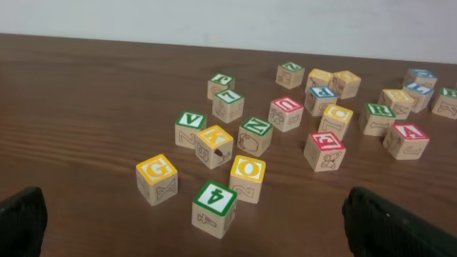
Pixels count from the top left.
Q: Which direction word would guide someone correctly about where the cube at [405, 142] is relative to the wooden block at [248, 168], right or left?
A: left
B: right
A: B
Q: A mislabeled point sits on the wooden block at [248, 168] although it was supposed to mark the cube at [405, 142]. Is the mistake an offset to the left or right?
A: right
B: left
A: B
